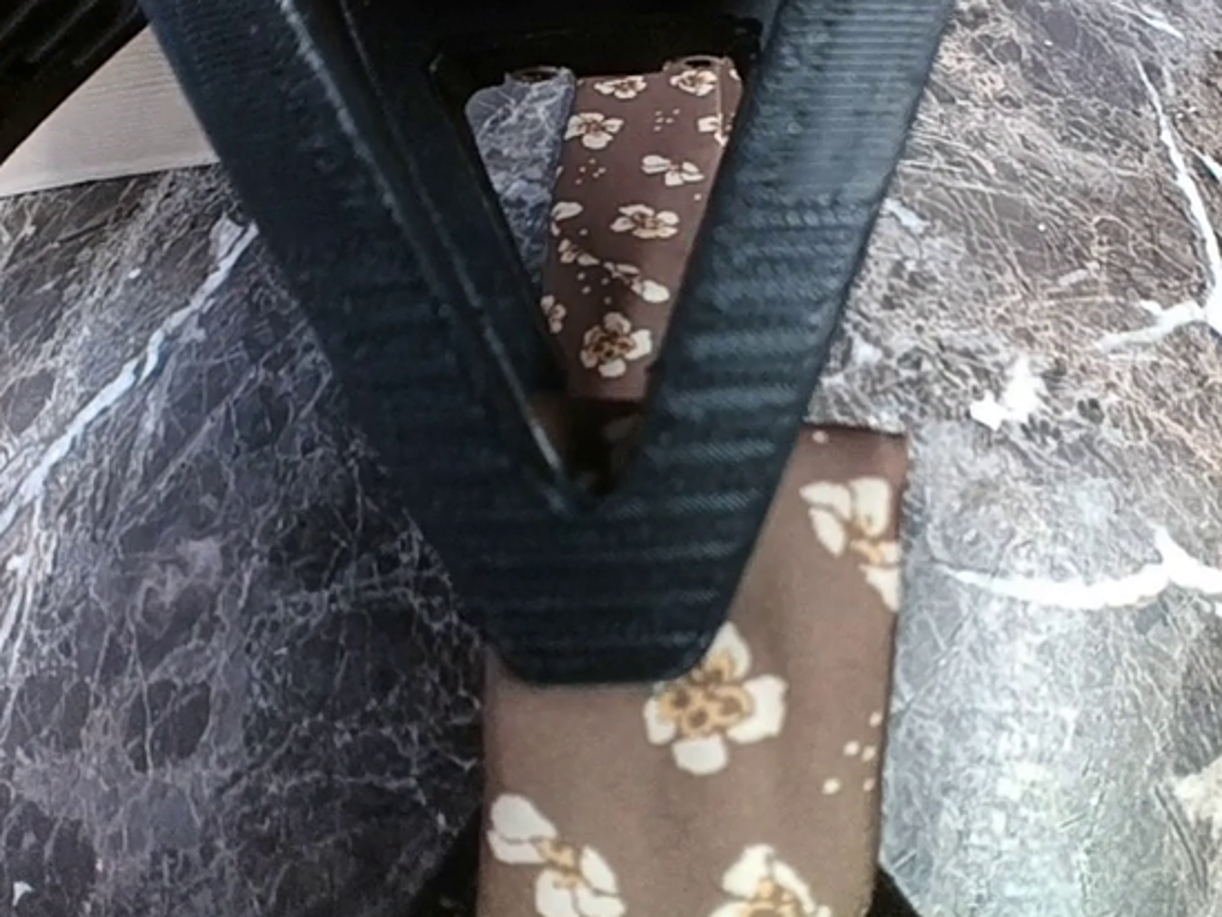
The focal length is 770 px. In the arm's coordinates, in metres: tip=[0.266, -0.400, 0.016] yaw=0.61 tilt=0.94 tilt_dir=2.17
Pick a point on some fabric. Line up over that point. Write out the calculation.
Fabric: at (697, 806)
Going straight down, the gripper lands at: (656, 815)
Offset right in the image ≈ 0.002 m
Offset up in the image ≈ 0.001 m
Image right, in the arm's axes = (cos(yaw), sin(yaw)) = (cos(0.61), sin(0.61)) = (0.820, 0.573)
Image up, in the arm's axes = (-sin(yaw), cos(yaw)) = (-0.573, 0.820)
Move = offset right × image right + offset up × image up = 0.002 × (0.820, 0.573) + 0.001 × (-0.573, 0.820) = (0.001, 0.002) m
Target = tip + move = (0.266, -0.400) + (0.001, 0.002) = (0.267, -0.398) m
Length of the move = √(0.001² + 0.002²) = 0.002 m
Lined up before the move (within 0.02 m)? 0.002 < 0.02, so yes
